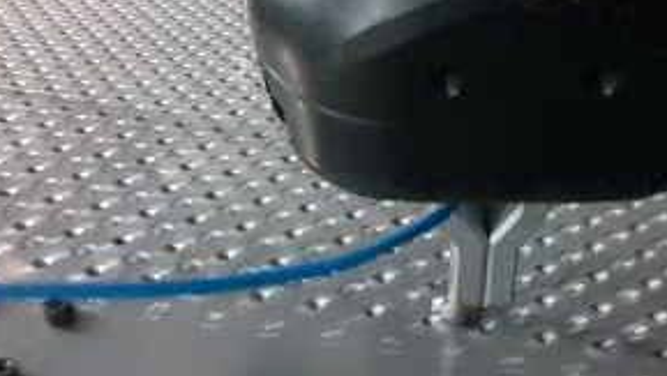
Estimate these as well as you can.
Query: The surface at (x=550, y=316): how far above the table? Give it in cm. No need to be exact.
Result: Approx. 0cm.
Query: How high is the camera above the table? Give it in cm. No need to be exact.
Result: Approx. 16cm.
